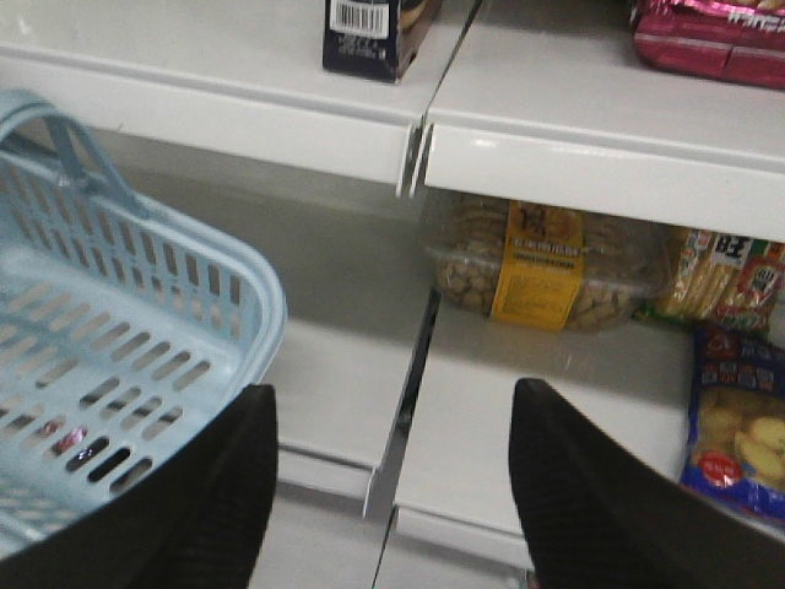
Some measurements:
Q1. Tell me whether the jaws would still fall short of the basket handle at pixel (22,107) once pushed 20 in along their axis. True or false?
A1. false

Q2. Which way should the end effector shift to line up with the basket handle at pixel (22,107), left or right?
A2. Left, I think.

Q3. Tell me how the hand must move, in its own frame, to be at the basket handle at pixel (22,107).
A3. Move 6.8 in left, 1.7 in up and 7.8 in forward.

